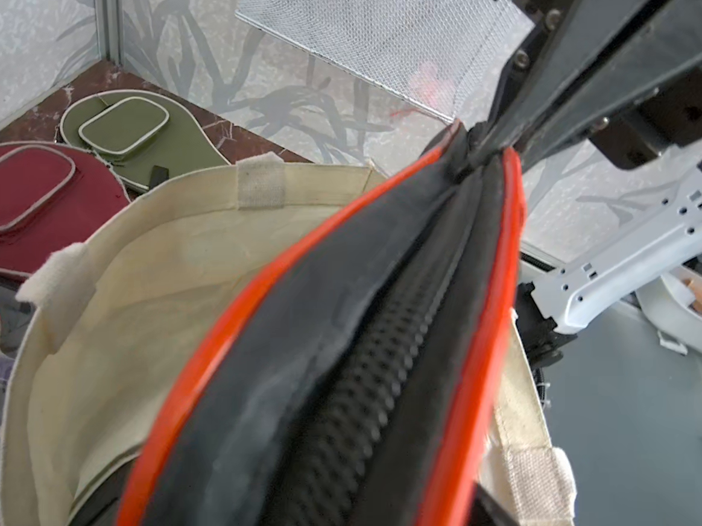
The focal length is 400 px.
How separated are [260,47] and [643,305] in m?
0.838

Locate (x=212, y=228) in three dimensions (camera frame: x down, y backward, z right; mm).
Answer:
(-23, -283, -101)

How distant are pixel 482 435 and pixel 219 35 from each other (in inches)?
30.93

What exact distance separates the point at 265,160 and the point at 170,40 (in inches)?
23.85

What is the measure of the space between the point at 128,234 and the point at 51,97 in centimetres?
54.8

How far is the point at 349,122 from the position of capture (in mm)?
762

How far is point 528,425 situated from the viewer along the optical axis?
266 millimetres

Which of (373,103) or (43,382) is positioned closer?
(43,382)

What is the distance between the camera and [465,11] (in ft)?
1.963

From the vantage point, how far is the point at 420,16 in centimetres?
61.2

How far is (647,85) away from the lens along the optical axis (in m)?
0.136

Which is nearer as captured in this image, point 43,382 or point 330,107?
point 43,382

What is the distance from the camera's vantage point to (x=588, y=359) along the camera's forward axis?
0.712 m

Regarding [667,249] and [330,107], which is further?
[330,107]

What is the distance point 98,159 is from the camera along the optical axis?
0.513m

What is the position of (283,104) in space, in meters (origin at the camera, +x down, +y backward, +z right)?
(-0.279, -0.760, -0.132)

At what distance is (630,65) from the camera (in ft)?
0.443
